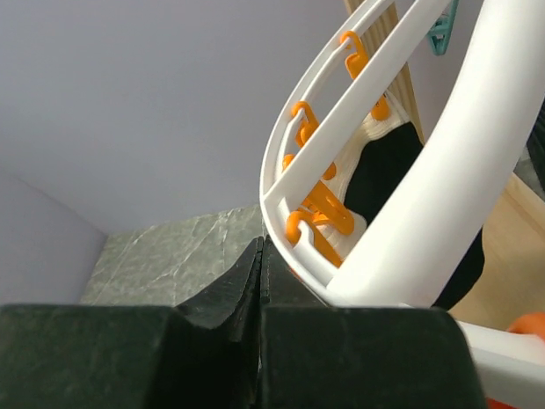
**Question:** I'm checking: the surface at (512, 284) further than 100 cm from the camera? Format: JSON
**Answer:** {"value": false}

**Question:** Which is nearer to us in this shot, the surface at (264, 83) or the surface at (219, 192)? Format: JSON
**Answer:** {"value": "surface at (264, 83)"}

**Question:** The surface at (191, 198) — depth, in cm? Format: JSON
**Answer:** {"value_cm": 83.1}

**Question:** From the camera, how far is the surface at (66, 149), in cm? Format: JSON
**Answer:** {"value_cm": 74.6}

